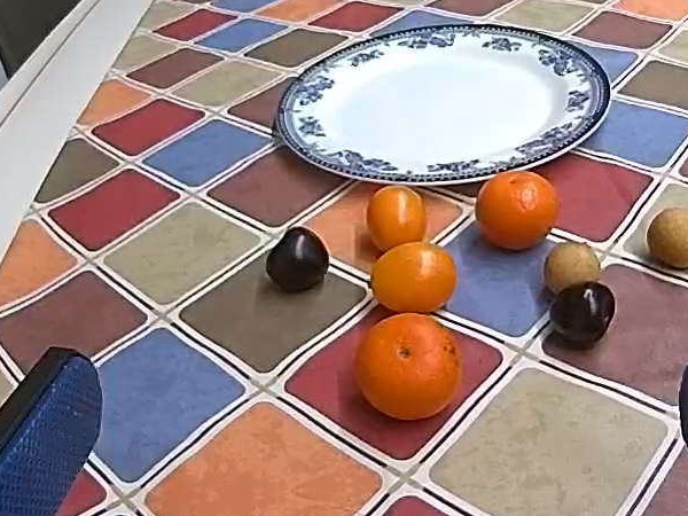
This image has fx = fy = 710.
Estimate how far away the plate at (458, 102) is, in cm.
45.7
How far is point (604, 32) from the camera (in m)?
0.549
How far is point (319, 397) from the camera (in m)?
0.272
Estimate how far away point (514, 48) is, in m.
0.513
